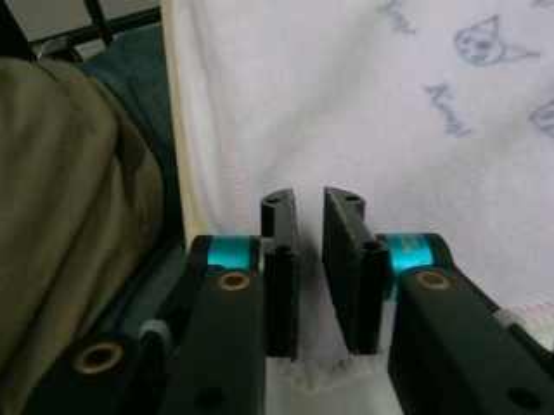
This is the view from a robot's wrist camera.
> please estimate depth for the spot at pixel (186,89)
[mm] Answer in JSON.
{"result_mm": 189}
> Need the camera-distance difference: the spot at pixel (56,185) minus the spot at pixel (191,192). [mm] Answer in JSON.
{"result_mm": 54}
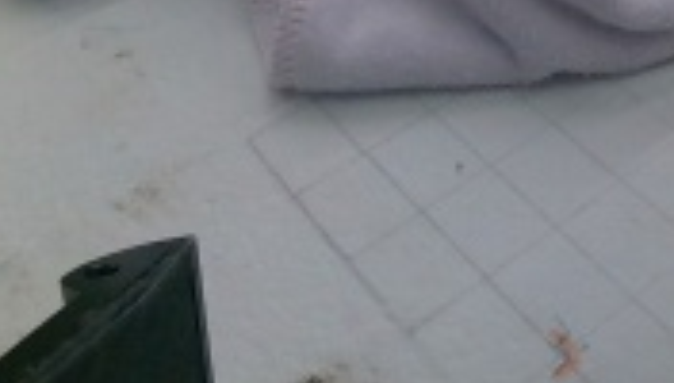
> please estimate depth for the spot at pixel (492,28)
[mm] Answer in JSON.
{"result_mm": 202}
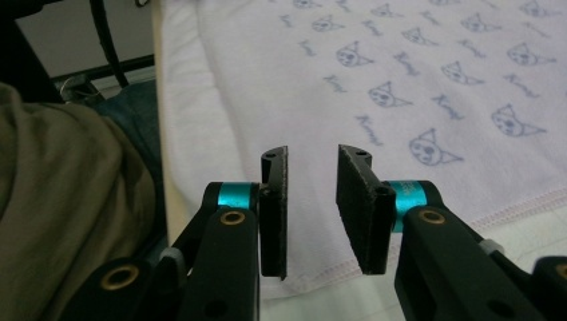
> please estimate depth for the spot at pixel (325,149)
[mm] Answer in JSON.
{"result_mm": 192}
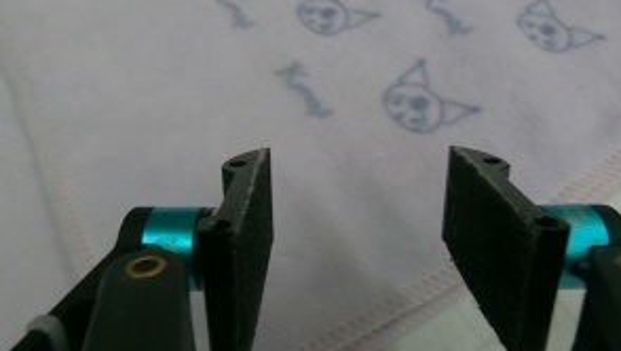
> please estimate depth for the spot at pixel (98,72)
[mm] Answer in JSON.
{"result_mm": 169}
